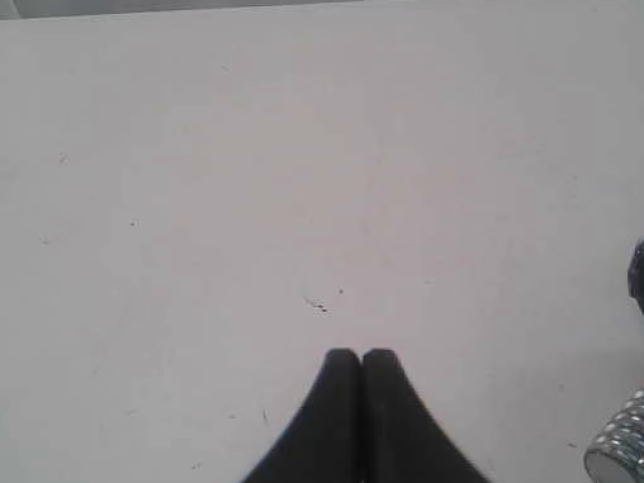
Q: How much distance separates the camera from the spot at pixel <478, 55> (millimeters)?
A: 543 millimeters
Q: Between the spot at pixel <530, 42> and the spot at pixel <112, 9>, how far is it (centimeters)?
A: 46.3 centimeters
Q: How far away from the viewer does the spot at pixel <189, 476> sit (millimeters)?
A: 275 millimeters
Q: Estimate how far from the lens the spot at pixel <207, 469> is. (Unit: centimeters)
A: 27.6 centimeters
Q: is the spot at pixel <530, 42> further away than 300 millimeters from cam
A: yep
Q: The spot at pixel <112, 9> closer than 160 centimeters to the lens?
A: yep
